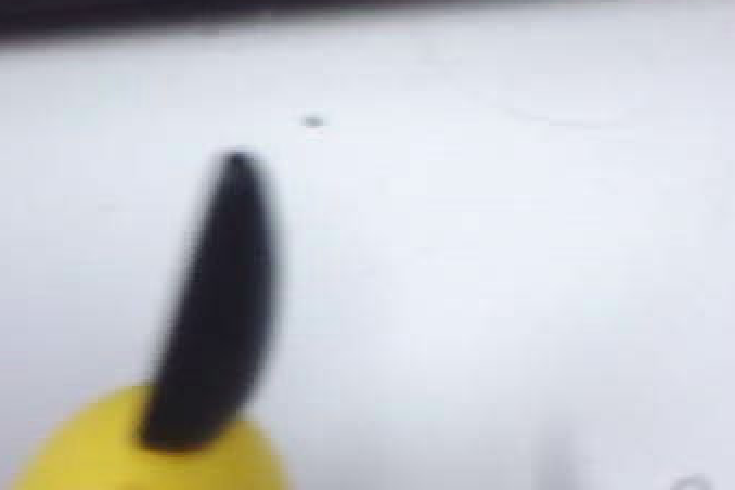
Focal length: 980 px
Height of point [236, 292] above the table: 66mm
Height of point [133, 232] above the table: 0mm
